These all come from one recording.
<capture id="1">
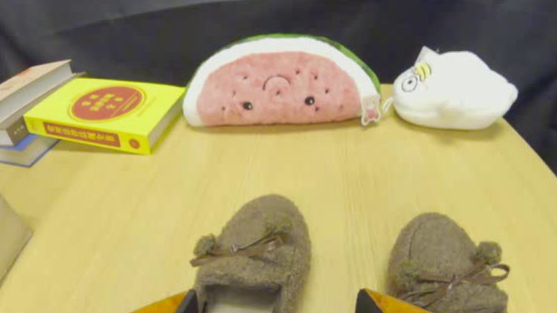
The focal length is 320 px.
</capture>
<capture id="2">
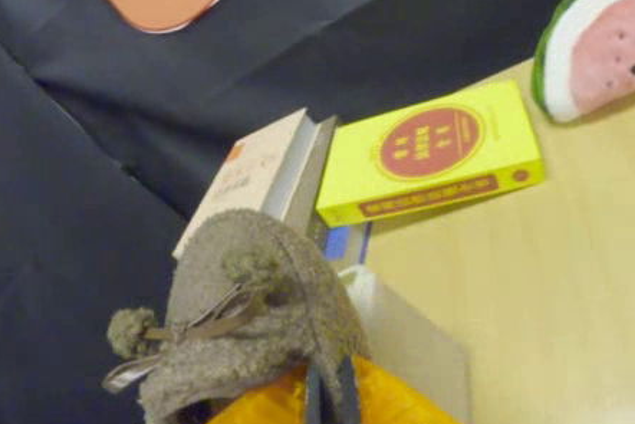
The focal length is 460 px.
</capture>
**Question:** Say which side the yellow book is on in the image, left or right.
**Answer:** Right.

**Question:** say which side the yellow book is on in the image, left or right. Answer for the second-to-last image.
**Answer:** Left.

